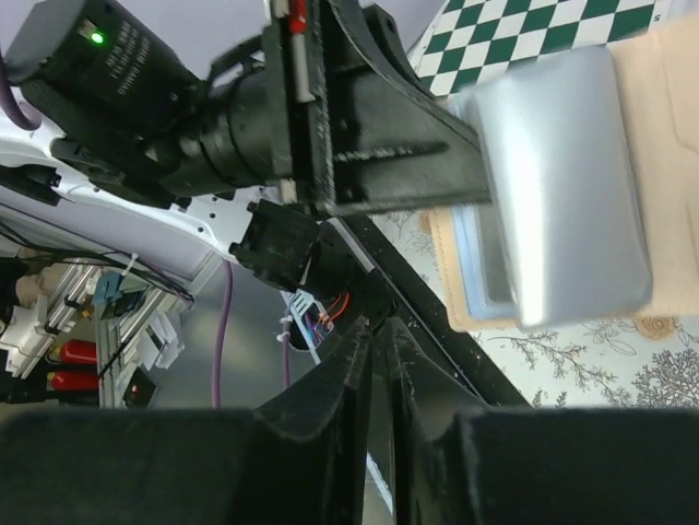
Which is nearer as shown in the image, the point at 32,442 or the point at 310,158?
the point at 32,442

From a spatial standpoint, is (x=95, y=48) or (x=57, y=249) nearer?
(x=95, y=48)

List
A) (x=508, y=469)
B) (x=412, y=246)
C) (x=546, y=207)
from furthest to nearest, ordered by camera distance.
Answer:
1. (x=412, y=246)
2. (x=546, y=207)
3. (x=508, y=469)

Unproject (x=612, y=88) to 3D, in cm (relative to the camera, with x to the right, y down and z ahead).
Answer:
(9.4, -6.3, 16.3)

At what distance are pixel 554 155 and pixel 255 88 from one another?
13.8 cm

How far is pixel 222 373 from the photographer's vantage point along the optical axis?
2.234ft

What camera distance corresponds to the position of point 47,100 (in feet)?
0.70

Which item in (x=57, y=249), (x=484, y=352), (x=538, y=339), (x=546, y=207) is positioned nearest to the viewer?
(x=546, y=207)

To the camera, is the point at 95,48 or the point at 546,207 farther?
the point at 95,48

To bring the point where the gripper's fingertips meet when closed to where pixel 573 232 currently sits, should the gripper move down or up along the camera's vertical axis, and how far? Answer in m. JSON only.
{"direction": "up", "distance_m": 0.031}

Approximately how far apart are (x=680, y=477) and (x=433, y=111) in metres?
0.18

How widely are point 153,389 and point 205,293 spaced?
17.8 centimetres

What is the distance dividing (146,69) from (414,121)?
0.12 m

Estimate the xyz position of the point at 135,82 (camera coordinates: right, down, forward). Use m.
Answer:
(-0.096, -0.081, 0.218)

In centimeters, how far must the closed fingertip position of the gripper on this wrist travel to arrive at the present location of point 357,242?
45.9

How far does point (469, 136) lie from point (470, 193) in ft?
0.07

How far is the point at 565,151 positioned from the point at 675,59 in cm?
4.6

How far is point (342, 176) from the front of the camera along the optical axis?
0.669ft

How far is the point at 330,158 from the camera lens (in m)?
0.20

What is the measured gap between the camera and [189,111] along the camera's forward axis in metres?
0.24

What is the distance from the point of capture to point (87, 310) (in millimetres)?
1215

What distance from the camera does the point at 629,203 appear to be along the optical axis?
0.538ft

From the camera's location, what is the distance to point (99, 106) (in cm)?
21.8

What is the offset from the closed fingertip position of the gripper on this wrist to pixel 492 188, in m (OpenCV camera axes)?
(0.047, -0.049, 0.035)

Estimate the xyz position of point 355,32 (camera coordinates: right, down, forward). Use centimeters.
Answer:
(0.3, -9.5, 19.5)

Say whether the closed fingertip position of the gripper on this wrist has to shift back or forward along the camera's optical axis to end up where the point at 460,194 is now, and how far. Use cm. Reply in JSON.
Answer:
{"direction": "forward", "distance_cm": 4.2}

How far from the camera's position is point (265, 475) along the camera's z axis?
1.71 inches
